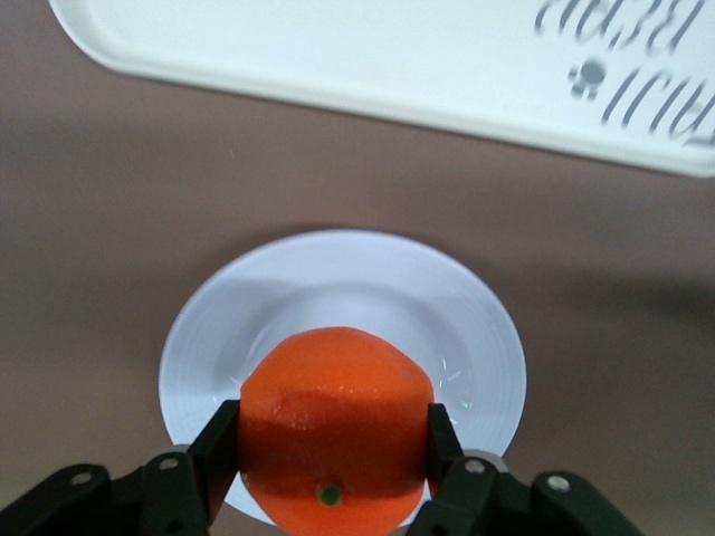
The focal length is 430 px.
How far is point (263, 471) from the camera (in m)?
0.136
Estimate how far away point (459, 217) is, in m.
0.256
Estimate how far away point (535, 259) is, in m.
0.266
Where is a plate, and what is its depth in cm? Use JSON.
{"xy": [381, 284], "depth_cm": 24.7}
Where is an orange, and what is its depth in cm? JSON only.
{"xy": [333, 415], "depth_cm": 13.2}
